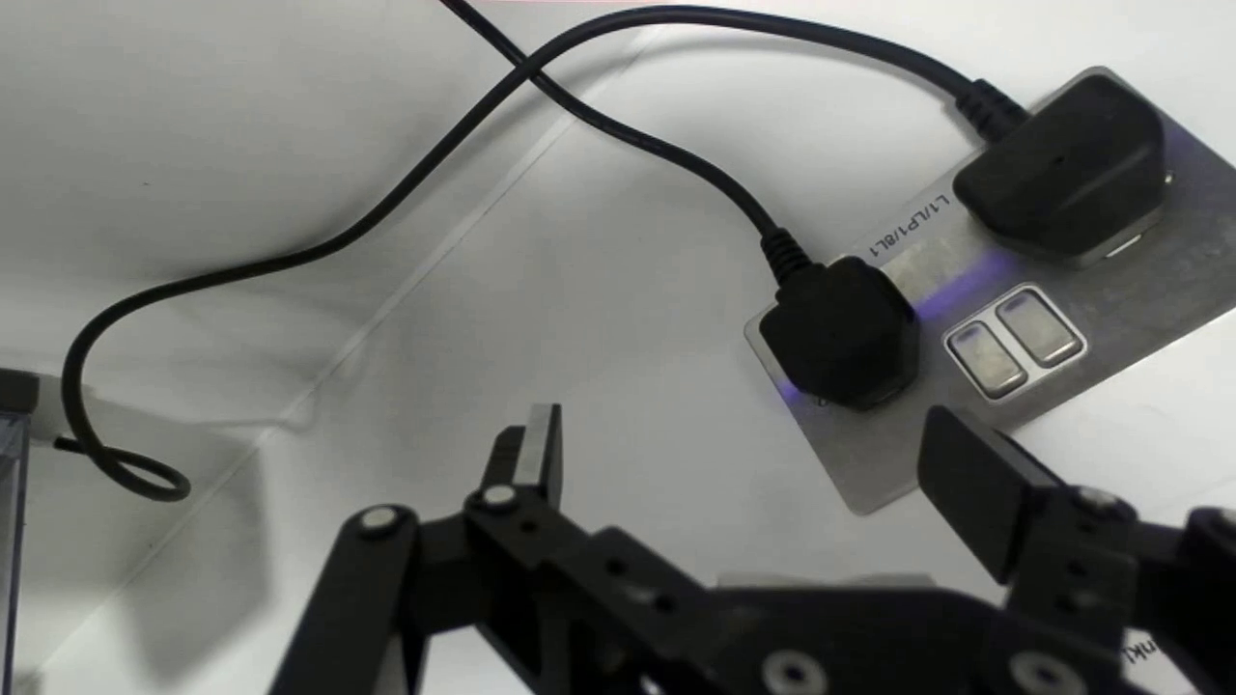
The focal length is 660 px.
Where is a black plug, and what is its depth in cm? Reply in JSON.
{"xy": [1062, 186], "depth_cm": 19.2}
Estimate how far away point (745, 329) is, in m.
0.27
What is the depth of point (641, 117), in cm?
32.5
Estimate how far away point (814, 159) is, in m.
0.27
